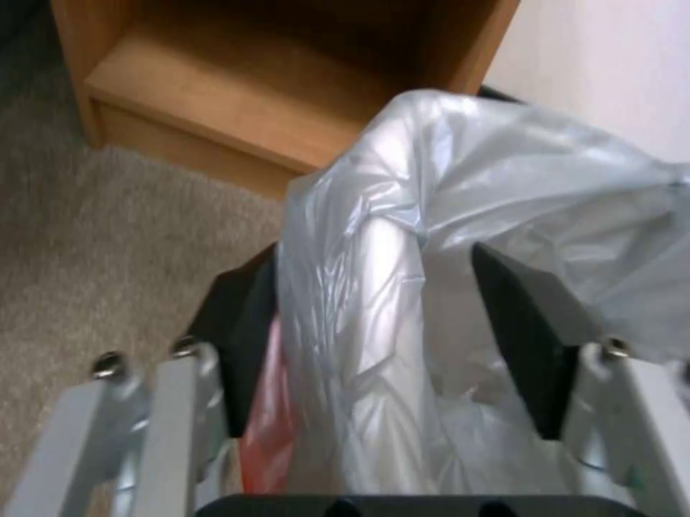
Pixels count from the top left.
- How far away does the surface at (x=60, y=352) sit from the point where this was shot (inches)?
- Looks like 12 inches.
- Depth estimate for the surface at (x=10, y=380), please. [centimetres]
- The depth is 29 centimetres.
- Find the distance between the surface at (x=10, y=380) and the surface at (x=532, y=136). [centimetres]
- That's roughly 41 centimetres.
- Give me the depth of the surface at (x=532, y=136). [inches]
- Looks like 4 inches.
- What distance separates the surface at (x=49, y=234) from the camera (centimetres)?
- That's 36 centimetres.
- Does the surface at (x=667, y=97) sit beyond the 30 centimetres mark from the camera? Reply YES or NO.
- YES
